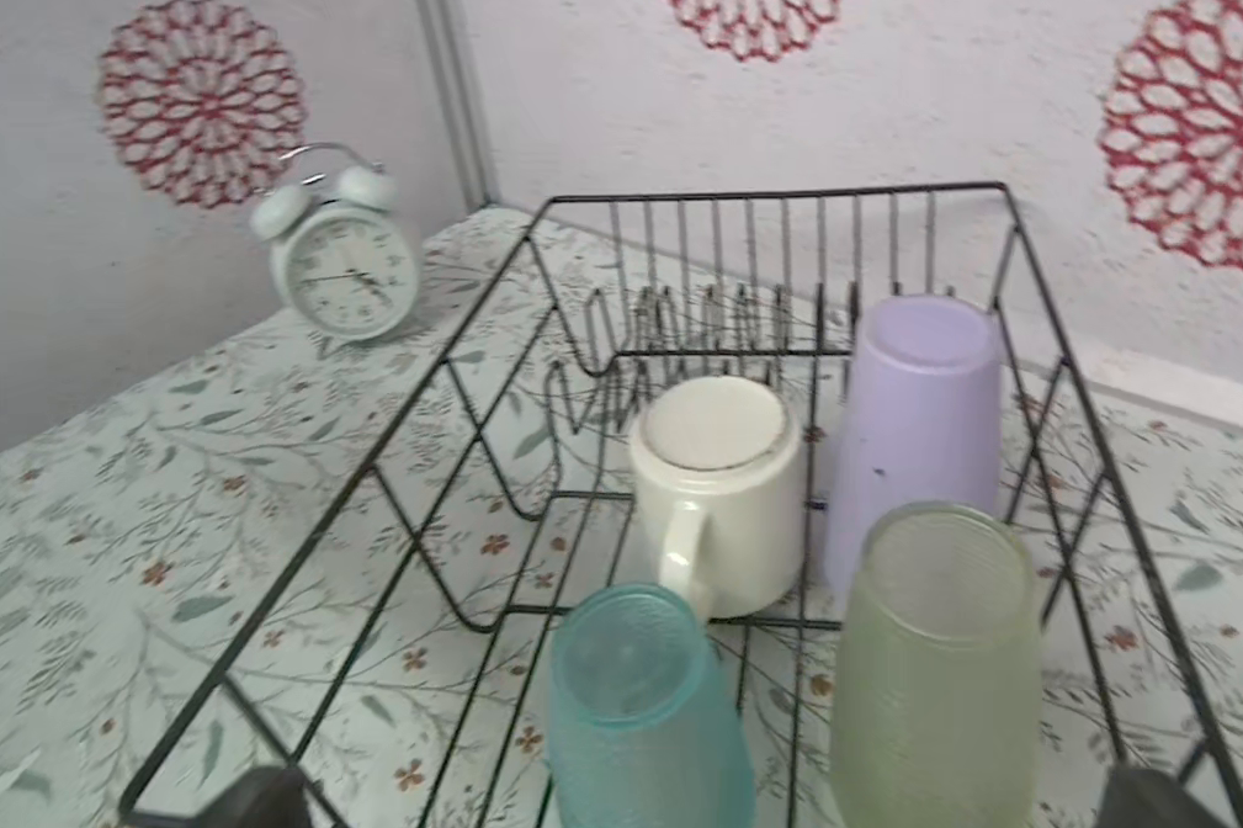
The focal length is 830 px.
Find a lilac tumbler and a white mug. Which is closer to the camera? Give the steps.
Lilac tumbler: pixel (927, 382), depth: about 33.5 cm
White mug: pixel (712, 444), depth: about 38.1 cm
Depths: 33.5 < 38.1
Closer: lilac tumbler
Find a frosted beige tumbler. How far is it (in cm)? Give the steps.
Location: (934, 680)
Endpoints: (835, 685), (1041, 699)
Apparent size = sqrt((1041 - 835)^2 + (699 - 685)^2) = 206 px
Physical size: about 6.7 cm
Depth = focal length * physical size / apparent size = 830 * 6.7 / 206 = 27.0 cm
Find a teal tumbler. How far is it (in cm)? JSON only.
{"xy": [647, 747], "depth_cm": 26.2}
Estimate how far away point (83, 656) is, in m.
0.46
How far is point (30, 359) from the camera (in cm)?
67.7
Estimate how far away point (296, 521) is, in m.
0.53
